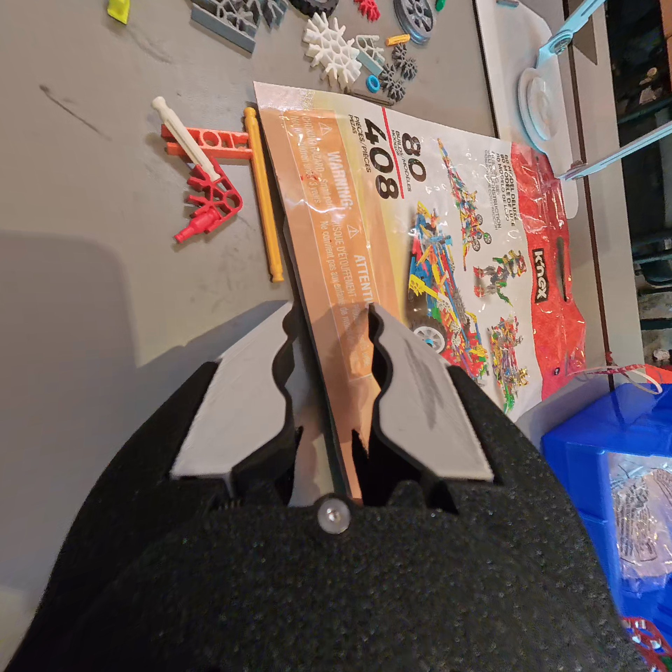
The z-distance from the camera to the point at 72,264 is 106 millimetres.
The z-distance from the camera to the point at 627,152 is 264 millimetres.
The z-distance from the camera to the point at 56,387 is 102 millimetres.
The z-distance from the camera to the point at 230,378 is 87 millimetres.
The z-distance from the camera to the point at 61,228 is 105 millimetres.
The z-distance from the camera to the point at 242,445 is 68 millimetres.
